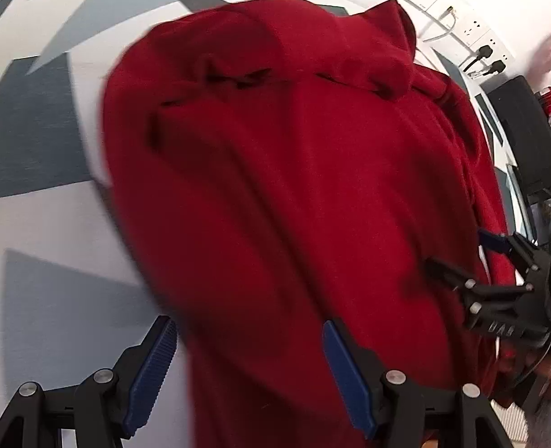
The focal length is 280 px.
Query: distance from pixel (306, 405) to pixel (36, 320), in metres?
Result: 0.161m
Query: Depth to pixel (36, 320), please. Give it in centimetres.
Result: 10.0cm
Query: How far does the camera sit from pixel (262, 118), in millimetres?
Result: 178mm
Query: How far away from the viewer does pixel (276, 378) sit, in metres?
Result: 0.138m
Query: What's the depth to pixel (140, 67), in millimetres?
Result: 145mm
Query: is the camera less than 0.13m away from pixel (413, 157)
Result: no
